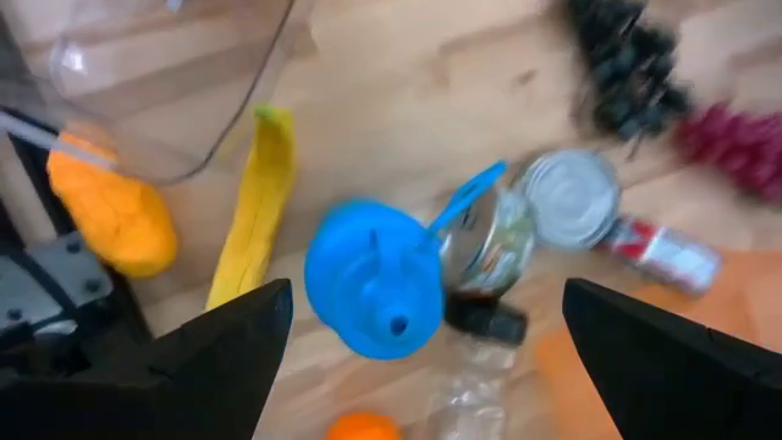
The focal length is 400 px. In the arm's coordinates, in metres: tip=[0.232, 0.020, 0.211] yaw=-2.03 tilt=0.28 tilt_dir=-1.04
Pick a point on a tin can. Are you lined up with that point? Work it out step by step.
Tin can: at (682, 262)
Where the gripper would land: (402, 258)
Error right in the image: about 0.235 m
Error up in the image: about -0.032 m
Image right, in the arm's axes = (cos(yaw), sin(yaw)) = (cos(-2.03), sin(-2.03)) = (-0.443, -0.896)
Image up, in the arm's axes = (-sin(yaw), cos(yaw)) = (0.896, -0.443)
Move = error right * image right + error up * image up = 0.235 * (-0.443, -0.896) + (-0.032) * (0.896, -0.443) = (-0.133, -0.196) m
New position = tip + move = (0.232, 0.020) + (-0.133, -0.196) = (0.099, -0.176) m
Distance to move = sqrt((-0.133)^2 + (-0.196)^2) = 0.237 m
Lined up (within 0.02 m)? 0.237 >= 0.02, so no
